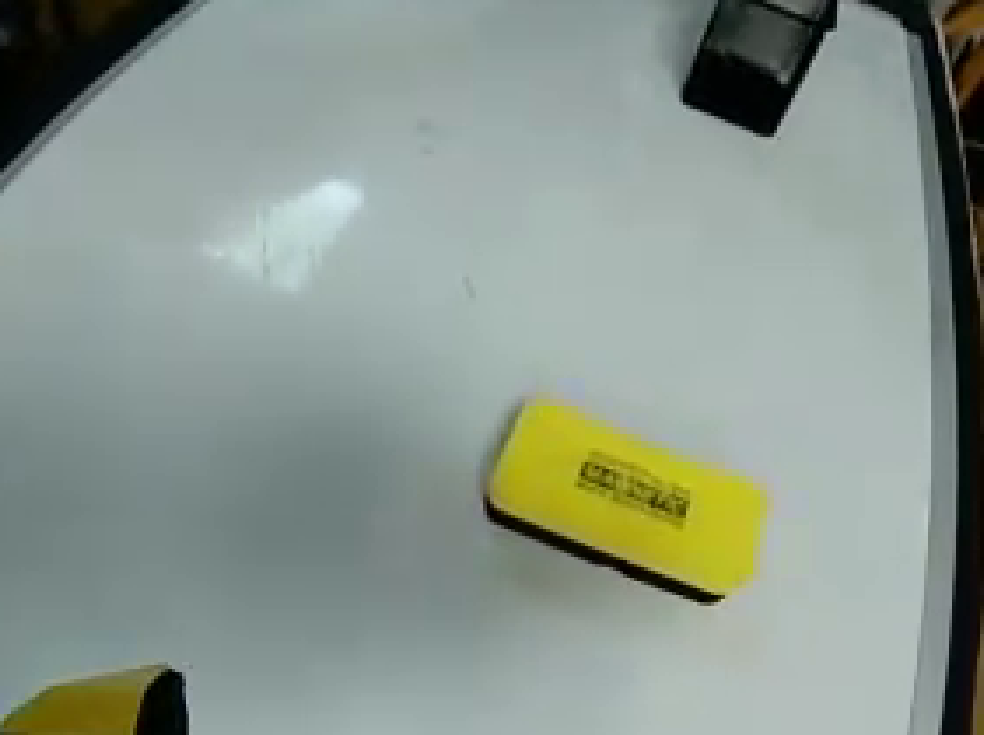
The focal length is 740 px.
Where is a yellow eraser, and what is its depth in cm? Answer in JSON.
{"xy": [579, 488], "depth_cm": 29.2}
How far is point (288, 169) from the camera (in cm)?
38.0
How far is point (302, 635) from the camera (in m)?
0.25
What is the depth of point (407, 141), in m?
0.41
